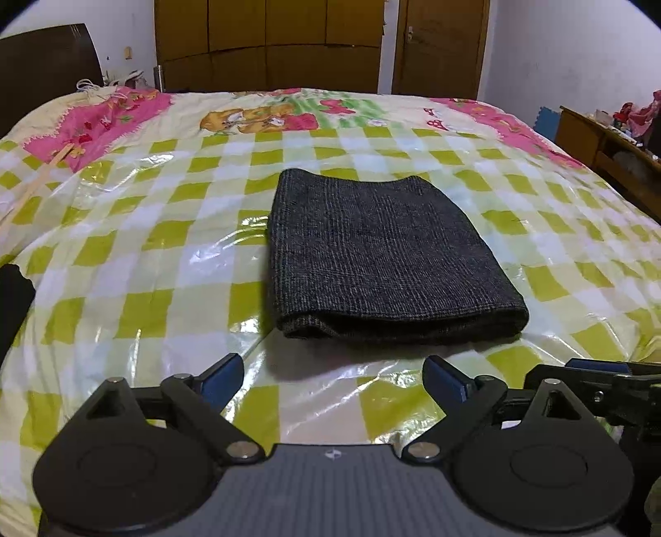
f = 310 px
Question: Of the bed at x=144, y=247 and the wooden wardrobe at x=269, y=41, which one is farther from the camera?
A: the wooden wardrobe
B: the bed
Answer: A

Question: Which one is farther, camera-wise: the dark grey pants at x=380, y=252 or the point at x=353, y=481?
A: the point at x=353, y=481
B: the dark grey pants at x=380, y=252
Answer: B

Question: I want to know how far the point at x=419, y=51 is from the camera.
A: 985 millimeters
B: 2124 millimeters
Answer: B

Question: Which object lies further away from the lens, the point at x=88, y=393 or the point at x=144, y=301?
A: the point at x=88, y=393
B: the point at x=144, y=301
Answer: B

Question: Work out how far the point at x=194, y=405 is from the camera's viewpoint.
A: 76 millimeters
B: 37 millimeters
Answer: A

Question: Could you estimate how far the point at x=197, y=177 is from the camera?
A: 427 millimeters
B: 220 millimeters
C: 828 millimeters
D: 114 millimeters
Answer: A

Question: Give the depth of the point at x=136, y=231 relative to the camera.
A: 674 millimeters
B: 317 millimeters
Answer: B

